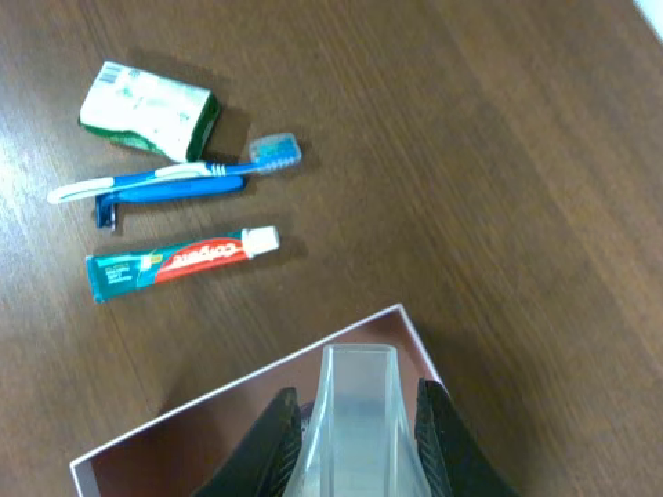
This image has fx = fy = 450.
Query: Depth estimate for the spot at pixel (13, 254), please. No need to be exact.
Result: around 349 mm
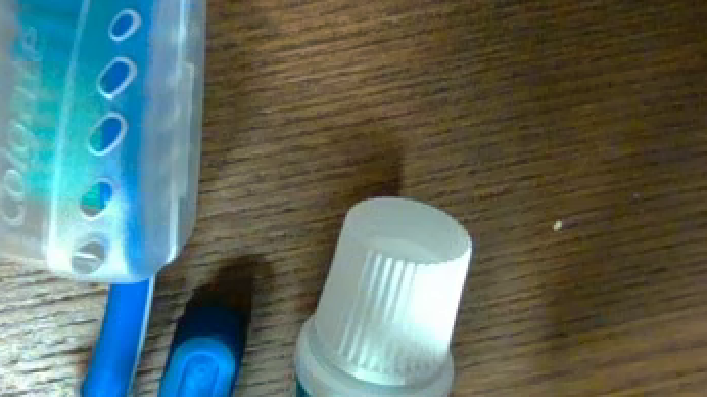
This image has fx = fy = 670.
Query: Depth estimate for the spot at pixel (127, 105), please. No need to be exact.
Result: around 70 mm
